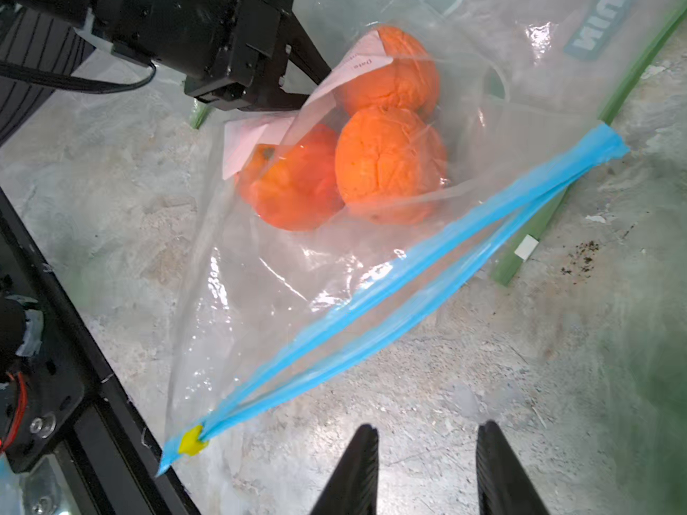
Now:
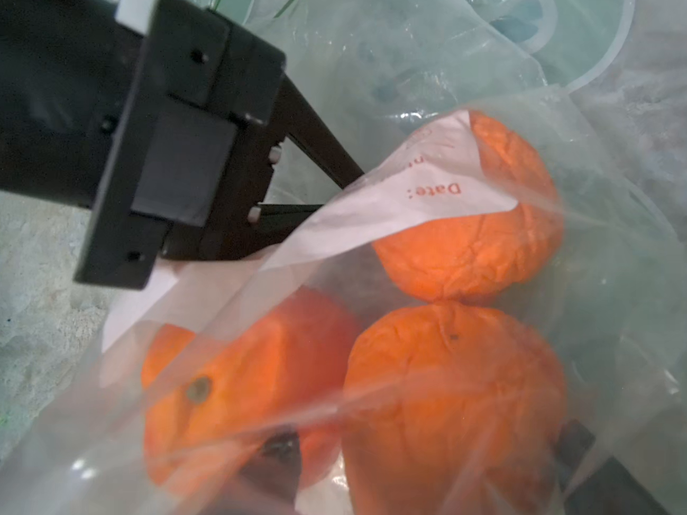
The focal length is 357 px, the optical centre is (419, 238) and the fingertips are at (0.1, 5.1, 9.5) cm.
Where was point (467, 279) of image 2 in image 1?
[396, 100]
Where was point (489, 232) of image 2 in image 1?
[401, 72]
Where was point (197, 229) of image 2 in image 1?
[260, 77]
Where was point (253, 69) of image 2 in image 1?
out of view
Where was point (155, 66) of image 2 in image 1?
out of view
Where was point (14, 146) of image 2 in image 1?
[189, 28]
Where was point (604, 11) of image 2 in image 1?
out of view
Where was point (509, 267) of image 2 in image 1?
[414, 92]
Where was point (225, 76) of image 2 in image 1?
out of view
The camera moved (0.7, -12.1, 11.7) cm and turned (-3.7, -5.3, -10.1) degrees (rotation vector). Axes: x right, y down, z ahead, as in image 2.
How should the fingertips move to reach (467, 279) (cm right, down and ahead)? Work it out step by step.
In image 1: (396, 100)
Lens distortion: small, but non-square pixels can throw off triangulation
Depth by eye ≈ 10.6 cm
Right of the camera = (x - centre x) · depth / focal length = (467 - 419) · 10.6 / 357 = 1.4 cm
Down from the camera = (y - centre y) · depth / focal length = (279 - 238) · 10.6 / 357 = 1.2 cm
Offset = (right, down, depth) - fingertips = (1.4, 1.2, 10.6) - (0.1, 5.1, 9.5) = (1.3, -3.9, 1.1) cm
Between the fingers? no
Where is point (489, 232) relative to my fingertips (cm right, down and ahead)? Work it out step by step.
In image 1: (401, 72)
Lens distortion: small, but non-square pixels can throw off triangulation
Depth by eye ≈ 10.4 cm
Right of the camera = (x - centre x) · depth / focal length = (489 - 419) · 10.4 / 357 = 2.0 cm
Down from the camera = (y - centre y) · depth / focal length = (232 - 238) · 10.4 / 357 = -0.2 cm
Offset = (right, down, depth) - fingertips = (2.0, -0.2, 10.4) - (0.1, 5.1, 9.5) = (1.9, -5.3, 0.9) cm
Between the fingers? no
